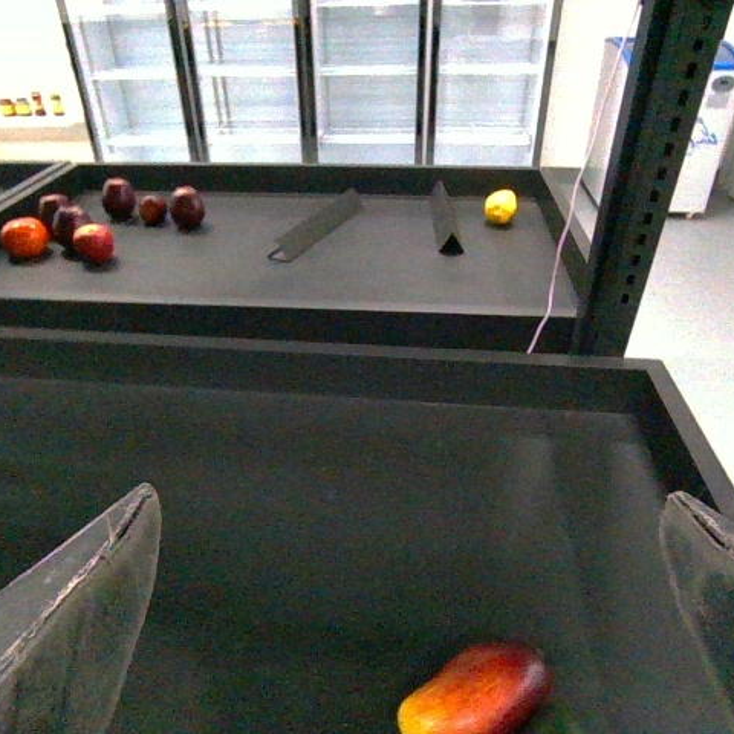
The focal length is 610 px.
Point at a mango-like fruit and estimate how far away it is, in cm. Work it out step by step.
Location: (474, 693)
Edge pixels: (421, 687), (551, 687)
Apparent span = 551 - 421 = 130 px
Real span ≈ 9.8 cm
Distance from the camera = focal length · real span / apparent span = 610 · 9.8 / 130 = 46.0 cm
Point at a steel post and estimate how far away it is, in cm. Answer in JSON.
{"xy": [650, 170], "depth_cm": 65.3}
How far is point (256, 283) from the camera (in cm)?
110.5
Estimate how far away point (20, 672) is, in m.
0.064
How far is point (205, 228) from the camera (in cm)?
133.4
